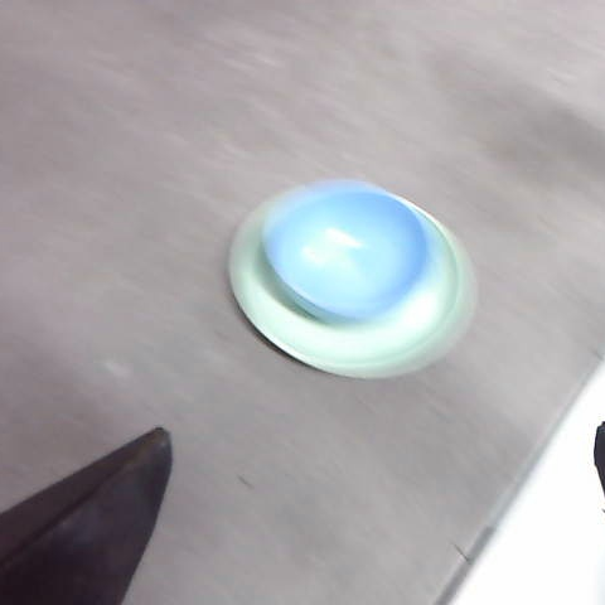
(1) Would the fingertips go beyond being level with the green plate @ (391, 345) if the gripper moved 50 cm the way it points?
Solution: yes
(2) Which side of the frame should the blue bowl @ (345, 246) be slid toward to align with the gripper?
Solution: right
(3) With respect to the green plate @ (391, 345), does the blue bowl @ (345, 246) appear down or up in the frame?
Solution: up
